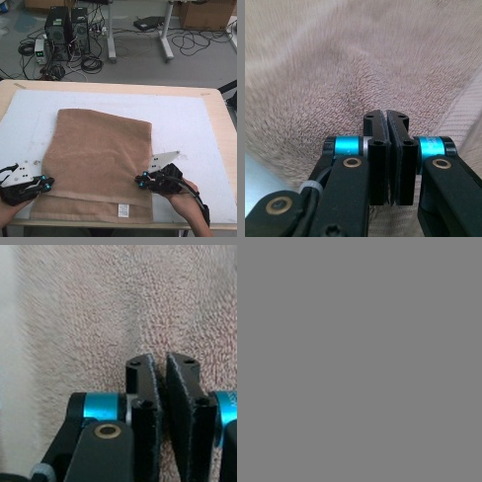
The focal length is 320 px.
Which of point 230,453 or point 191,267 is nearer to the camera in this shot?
point 230,453

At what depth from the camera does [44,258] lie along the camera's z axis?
190 millimetres

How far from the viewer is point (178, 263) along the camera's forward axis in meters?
0.182

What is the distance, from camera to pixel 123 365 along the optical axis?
157mm

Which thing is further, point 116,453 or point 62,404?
point 62,404

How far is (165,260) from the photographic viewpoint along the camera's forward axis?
184mm

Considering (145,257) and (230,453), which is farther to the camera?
(145,257)

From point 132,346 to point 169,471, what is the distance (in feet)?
0.230

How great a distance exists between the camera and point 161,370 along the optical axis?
5.94 inches

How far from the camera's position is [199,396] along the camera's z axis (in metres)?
0.083

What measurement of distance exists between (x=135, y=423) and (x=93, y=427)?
0.040 feet

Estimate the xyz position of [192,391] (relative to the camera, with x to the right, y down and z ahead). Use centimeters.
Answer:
(2.0, 0.8, 8.5)

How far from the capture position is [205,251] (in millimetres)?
183

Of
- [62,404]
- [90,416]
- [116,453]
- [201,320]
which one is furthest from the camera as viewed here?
[201,320]

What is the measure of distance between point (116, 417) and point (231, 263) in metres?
0.133

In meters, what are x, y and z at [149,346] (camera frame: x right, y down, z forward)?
(0.016, -0.008, 0.161)

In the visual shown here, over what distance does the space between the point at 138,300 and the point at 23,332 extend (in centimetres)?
6.4

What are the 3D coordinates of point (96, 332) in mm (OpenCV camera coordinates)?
(-12, -16, 167)

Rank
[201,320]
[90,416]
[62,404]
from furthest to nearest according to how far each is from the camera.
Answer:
1. [201,320]
2. [62,404]
3. [90,416]

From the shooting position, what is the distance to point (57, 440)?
0.078 meters

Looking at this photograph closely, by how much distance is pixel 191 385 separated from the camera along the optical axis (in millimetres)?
88

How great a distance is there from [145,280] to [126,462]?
0.135 m

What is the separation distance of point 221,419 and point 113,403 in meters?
0.030
